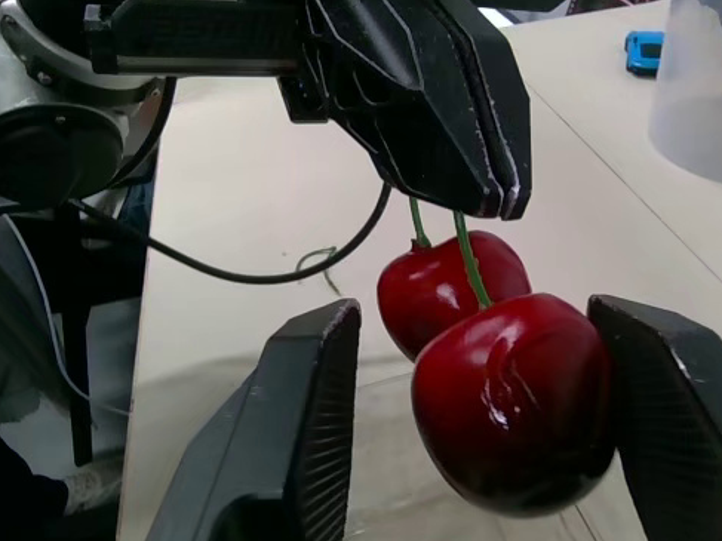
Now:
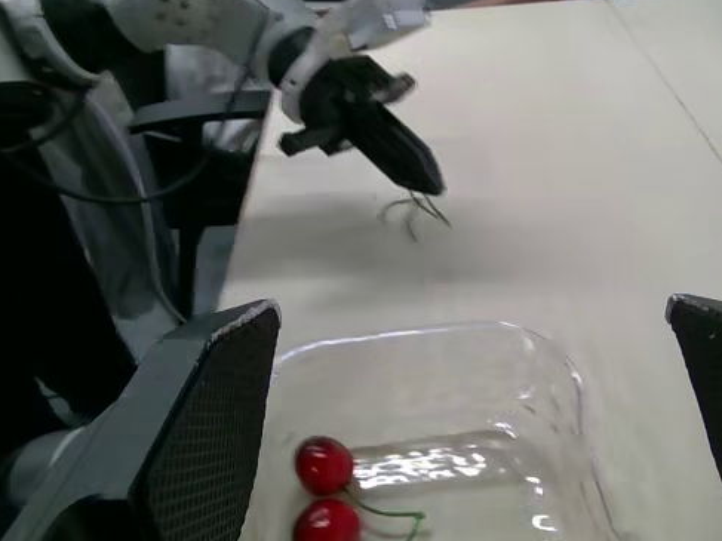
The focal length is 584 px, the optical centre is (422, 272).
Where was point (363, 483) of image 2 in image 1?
out of view
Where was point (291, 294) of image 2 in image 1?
[214, 370]
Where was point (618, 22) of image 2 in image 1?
hidden
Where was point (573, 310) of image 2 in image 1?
hidden
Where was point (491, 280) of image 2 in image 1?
hidden
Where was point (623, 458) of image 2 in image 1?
hidden
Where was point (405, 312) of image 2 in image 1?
hidden
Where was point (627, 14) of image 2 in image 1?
hidden
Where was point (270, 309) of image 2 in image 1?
on the gripper
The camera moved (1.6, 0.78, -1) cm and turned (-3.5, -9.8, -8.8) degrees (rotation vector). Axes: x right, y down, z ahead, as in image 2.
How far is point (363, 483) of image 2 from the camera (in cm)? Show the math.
Same point in image 1: out of view, so can't triangulate
Depth: about 29.4 cm
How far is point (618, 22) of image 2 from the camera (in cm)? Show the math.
Same point in image 1: hidden, so can't triangulate
Depth: about 64.9 cm
